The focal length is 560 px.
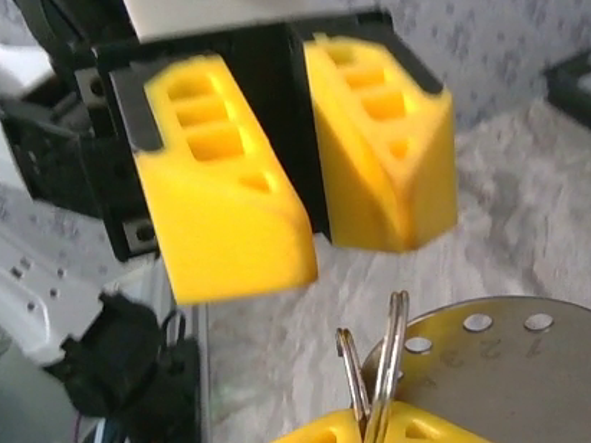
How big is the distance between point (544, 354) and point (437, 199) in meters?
0.041

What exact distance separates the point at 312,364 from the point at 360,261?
5.44 inches

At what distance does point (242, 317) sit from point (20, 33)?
0.403 meters

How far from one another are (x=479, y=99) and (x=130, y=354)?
0.571m

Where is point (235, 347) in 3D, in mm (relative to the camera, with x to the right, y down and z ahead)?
(-62, 133, 604)

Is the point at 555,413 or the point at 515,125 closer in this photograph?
the point at 555,413

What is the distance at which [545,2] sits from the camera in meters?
0.719

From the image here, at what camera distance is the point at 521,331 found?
0.369 ft

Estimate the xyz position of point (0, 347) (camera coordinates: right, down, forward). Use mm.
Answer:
(-395, 170, 804)

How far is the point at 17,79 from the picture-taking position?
0.301m

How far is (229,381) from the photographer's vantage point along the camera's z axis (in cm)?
56.8

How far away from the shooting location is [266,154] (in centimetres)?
11.0

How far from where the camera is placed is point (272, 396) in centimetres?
53.0

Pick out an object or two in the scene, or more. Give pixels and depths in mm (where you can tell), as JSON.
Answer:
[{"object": "flat metal tag", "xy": [577, 383], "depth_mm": 119}, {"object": "keyring", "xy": [384, 383]}]

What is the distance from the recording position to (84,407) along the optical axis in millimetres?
480

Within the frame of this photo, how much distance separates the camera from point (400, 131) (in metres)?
0.115

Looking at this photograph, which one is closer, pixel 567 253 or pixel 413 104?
pixel 413 104

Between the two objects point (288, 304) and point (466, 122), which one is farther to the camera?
point (466, 122)
